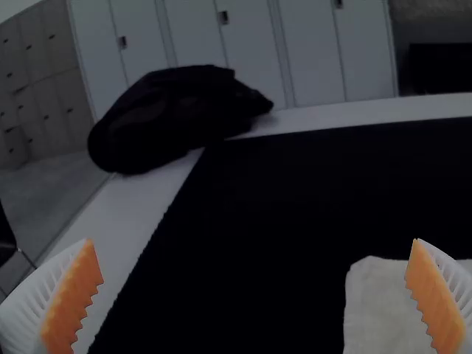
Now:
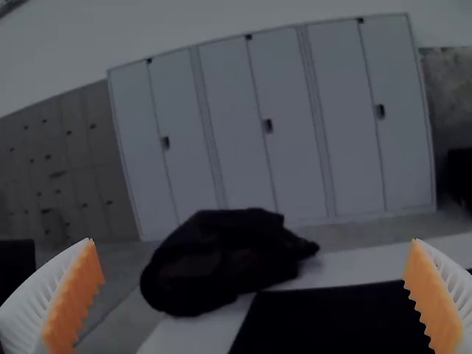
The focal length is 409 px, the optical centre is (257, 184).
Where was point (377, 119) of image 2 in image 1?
[335, 8]
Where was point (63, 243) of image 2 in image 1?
[26, 158]
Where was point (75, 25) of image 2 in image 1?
out of view
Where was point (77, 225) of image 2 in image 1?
[39, 137]
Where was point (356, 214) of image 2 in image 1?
[316, 102]
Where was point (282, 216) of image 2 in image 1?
[232, 70]
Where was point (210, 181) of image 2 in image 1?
hidden
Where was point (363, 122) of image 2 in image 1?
[321, 12]
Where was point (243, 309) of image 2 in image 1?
[192, 159]
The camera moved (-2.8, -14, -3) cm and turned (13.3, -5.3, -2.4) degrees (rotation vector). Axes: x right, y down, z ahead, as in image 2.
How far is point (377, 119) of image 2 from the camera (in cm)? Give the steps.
In image 1: (335, 8)
Lens distortion: too large to triangulate
Depth ≈ 322.5 cm
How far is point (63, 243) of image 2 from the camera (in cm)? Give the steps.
In image 1: (26, 158)
Lens distortion: too large to triangulate
Depth ≈ 426.0 cm
